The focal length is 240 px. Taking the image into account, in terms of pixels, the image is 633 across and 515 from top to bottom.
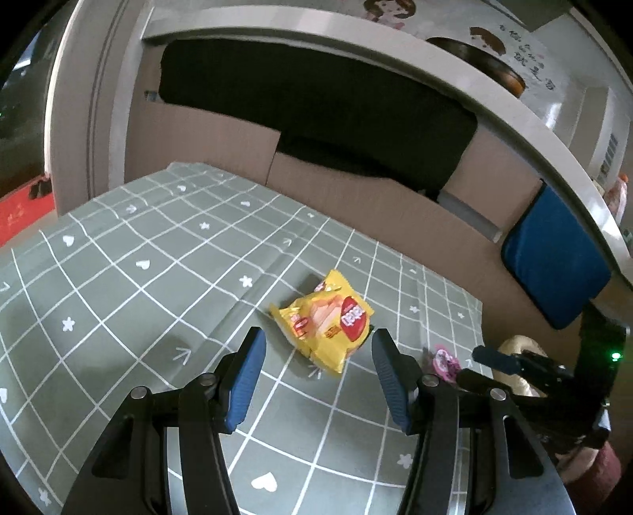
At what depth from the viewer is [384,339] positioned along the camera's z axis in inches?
4.12

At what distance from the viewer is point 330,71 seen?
289mm

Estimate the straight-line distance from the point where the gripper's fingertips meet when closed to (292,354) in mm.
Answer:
68

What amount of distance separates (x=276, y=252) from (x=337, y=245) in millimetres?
106

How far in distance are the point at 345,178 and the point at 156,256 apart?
0.308 m

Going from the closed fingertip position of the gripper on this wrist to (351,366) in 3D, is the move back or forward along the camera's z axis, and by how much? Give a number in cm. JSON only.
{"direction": "forward", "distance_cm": 6.7}

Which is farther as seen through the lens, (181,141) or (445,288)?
(181,141)

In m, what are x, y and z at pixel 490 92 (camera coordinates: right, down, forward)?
(0.255, -0.259, 0.218)

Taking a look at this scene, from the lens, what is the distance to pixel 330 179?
0.395 meters

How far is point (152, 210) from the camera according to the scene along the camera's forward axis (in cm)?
25.0

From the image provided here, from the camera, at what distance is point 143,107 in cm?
40.3

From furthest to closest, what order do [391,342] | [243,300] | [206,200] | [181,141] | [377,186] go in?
[181,141] → [377,186] → [206,200] → [243,300] → [391,342]

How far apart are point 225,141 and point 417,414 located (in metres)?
0.500

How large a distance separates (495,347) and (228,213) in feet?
2.069

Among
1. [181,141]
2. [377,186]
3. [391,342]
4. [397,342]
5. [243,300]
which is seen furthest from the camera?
[181,141]

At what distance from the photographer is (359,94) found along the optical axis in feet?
0.979

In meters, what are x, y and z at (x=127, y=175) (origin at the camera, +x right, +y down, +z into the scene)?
(-0.568, -0.276, 0.525)

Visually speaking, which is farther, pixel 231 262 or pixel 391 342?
pixel 231 262

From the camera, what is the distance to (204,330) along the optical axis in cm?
17.0

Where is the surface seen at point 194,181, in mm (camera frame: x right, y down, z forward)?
(-201, -141, 346)

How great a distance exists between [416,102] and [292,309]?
337 millimetres

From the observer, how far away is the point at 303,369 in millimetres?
179

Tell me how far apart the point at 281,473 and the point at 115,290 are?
190mm

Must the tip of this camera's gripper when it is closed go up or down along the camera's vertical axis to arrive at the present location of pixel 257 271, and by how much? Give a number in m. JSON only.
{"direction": "up", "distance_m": 0.031}

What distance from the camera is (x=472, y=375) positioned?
15.8cm

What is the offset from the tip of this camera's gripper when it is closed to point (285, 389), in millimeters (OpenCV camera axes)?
(-23, 53, 29)

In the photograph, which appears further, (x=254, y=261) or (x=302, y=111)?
(x=302, y=111)
